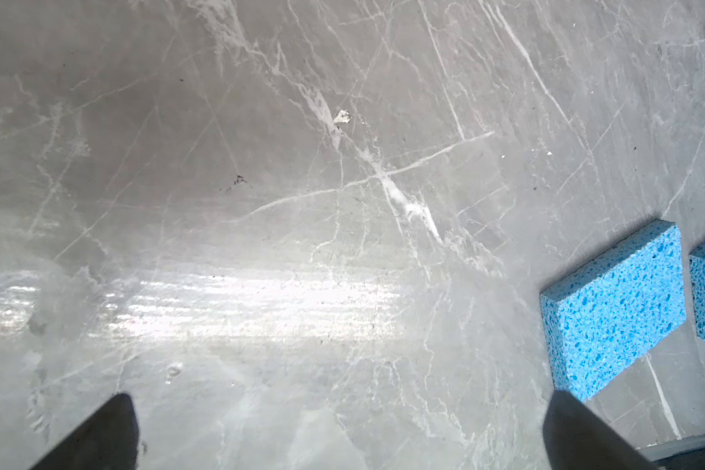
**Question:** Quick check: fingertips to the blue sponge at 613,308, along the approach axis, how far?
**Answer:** 5.6 inches

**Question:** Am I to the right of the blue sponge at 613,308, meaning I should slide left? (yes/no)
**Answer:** no

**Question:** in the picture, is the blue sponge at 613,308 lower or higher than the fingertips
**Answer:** higher

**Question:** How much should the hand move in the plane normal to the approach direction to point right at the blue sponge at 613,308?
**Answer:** 6.8 inches to the right; 4.1 inches down

